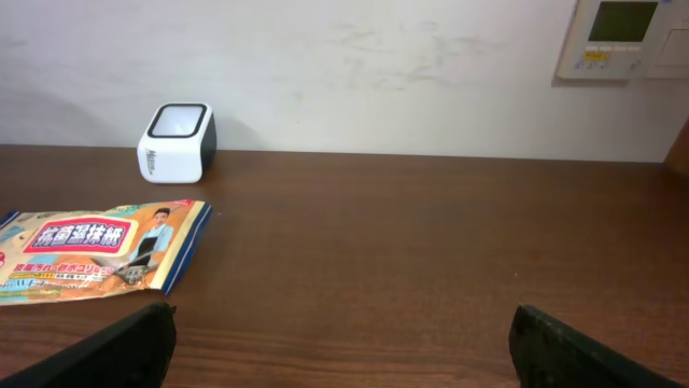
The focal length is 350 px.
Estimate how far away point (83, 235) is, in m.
0.342
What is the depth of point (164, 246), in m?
0.338
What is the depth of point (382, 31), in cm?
53.5
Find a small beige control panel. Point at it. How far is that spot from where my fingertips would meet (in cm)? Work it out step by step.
Where the fingertips would meet: at (340, 321), depth ≈ 9.5 cm
Small beige control panel: at (624, 33), depth ≈ 51.9 cm
Forward = object depth - fingertip depth = 51.9 - 9.5 = 42.4 cm
Right of the fingertips ≈ 42.5 cm
Down from the fingertips ≈ -27.3 cm
Straight-line distance = √(forward² + right² + down²) = √(42.4² + 42.5² + (-27.3)²) = 65.9 cm
